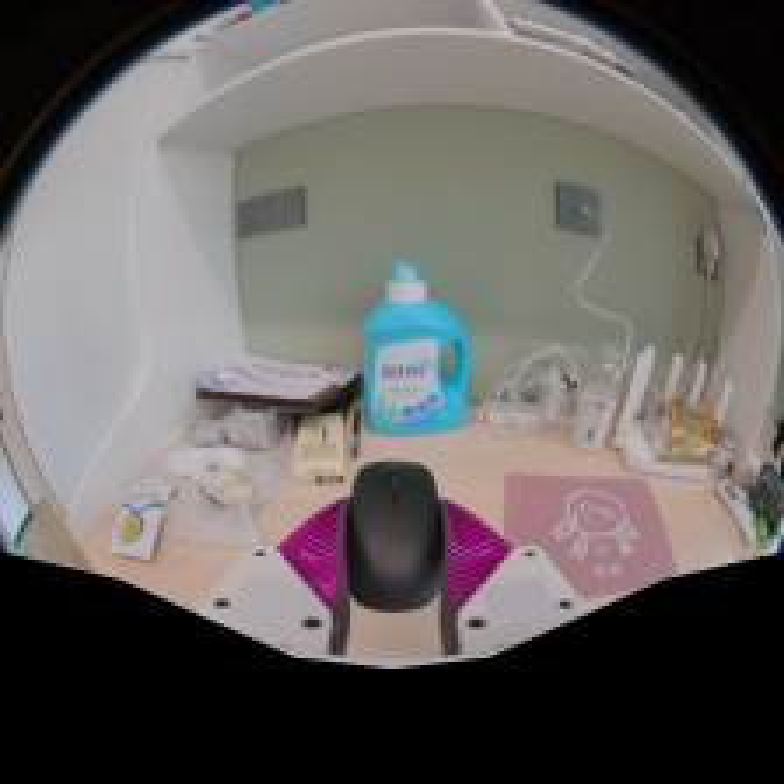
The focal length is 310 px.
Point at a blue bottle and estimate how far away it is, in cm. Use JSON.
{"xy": [407, 393], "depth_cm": 47.8}
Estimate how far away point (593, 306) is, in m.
0.46
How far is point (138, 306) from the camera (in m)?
0.36
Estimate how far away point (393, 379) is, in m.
0.47
